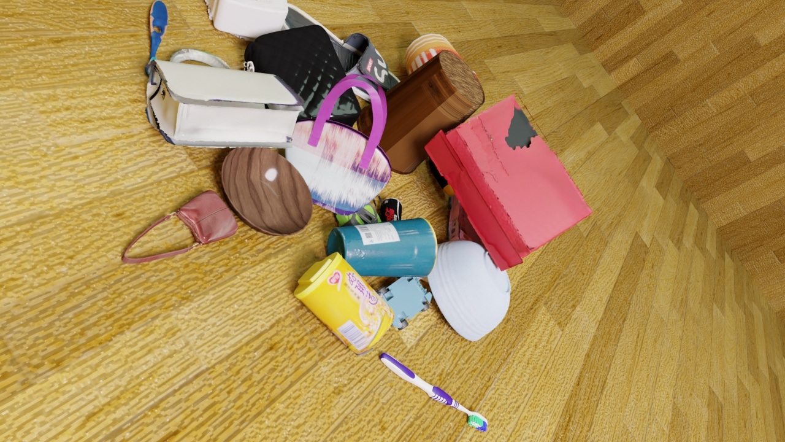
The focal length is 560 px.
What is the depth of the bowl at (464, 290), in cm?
80.9
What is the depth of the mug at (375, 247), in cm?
70.1
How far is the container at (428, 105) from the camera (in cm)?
88.1
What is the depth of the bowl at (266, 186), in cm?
64.9
